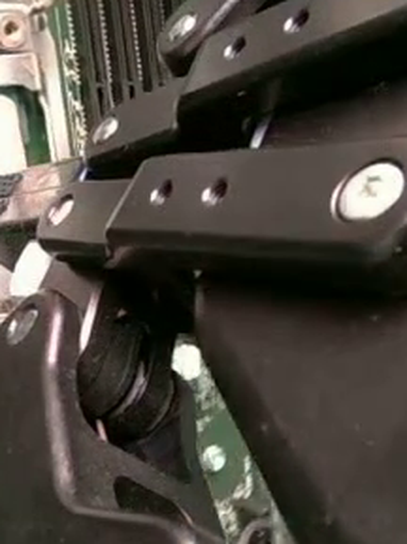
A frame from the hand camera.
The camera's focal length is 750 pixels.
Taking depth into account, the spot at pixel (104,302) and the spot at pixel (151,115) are 0.032 meters apart.
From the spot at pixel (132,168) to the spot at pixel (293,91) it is 0.041 meters.
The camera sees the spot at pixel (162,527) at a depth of 0.074 meters.
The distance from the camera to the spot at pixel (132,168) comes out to 0.128 meters.
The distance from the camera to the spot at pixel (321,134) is 0.091 meters.
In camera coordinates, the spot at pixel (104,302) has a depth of 0.115 meters.
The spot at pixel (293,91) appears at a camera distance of 0.095 meters.
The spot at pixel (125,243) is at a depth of 0.103 meters.
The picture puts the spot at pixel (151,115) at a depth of 0.122 meters.
